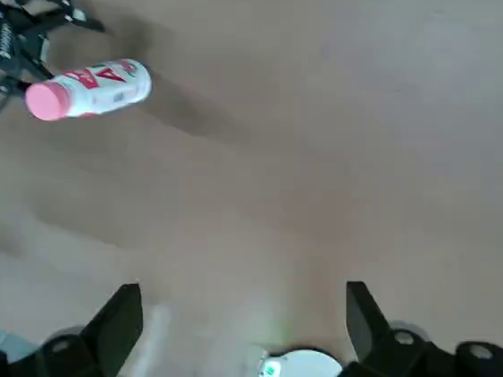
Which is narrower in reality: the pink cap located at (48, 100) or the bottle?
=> The pink cap
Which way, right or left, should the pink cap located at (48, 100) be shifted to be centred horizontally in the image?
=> Right
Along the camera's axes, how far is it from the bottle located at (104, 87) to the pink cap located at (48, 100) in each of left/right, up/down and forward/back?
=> 1.1 in to the left, 1.1 in down and 2.6 in back
